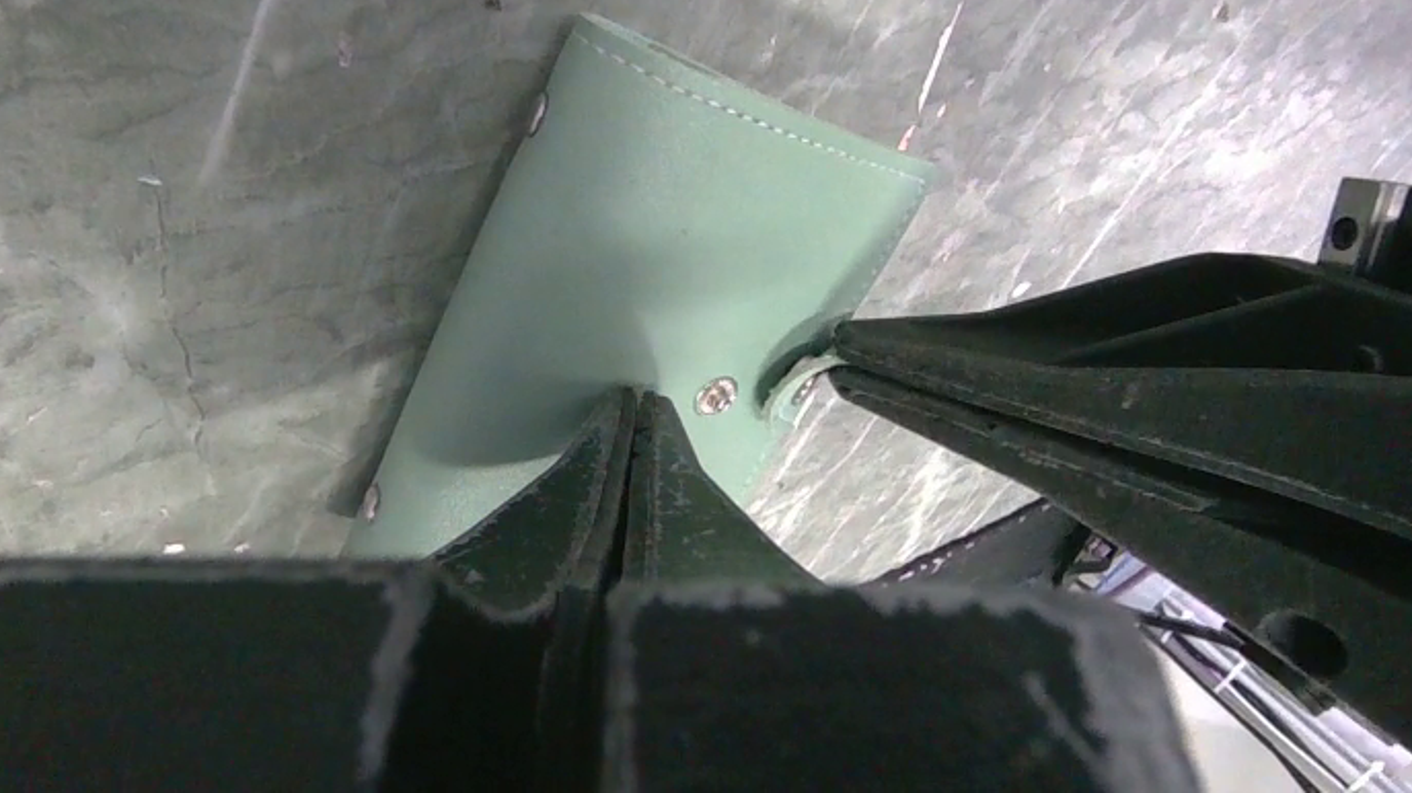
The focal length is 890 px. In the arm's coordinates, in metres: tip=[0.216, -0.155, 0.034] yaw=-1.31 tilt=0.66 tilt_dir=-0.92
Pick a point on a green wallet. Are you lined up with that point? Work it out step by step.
Green wallet: pixel (699, 216)
Where the gripper would land if lowered vertically: (555, 320)
Offset right in the picture: about 0.014 m
Offset up in the picture: about 0.030 m
Picture right, in the arm's axes = (cos(yaw), sin(yaw)) = (cos(-1.31), sin(-1.31)) = (0.258, -0.966)
Picture up, in the arm's axes = (-sin(yaw), cos(yaw)) = (0.966, 0.258)
Move = offset right * picture right + offset up * picture up = 0.014 * (0.258, -0.966) + 0.030 * (0.966, 0.258) = (0.033, -0.006) m
Target = tip + move = (0.216, -0.155) + (0.033, -0.006) = (0.249, -0.161) m
Distance to move = sqrt(0.033^2 + (-0.006)^2) = 0.034 m
Lined up (within 0.02 m)? 0.034 >= 0.02, so no
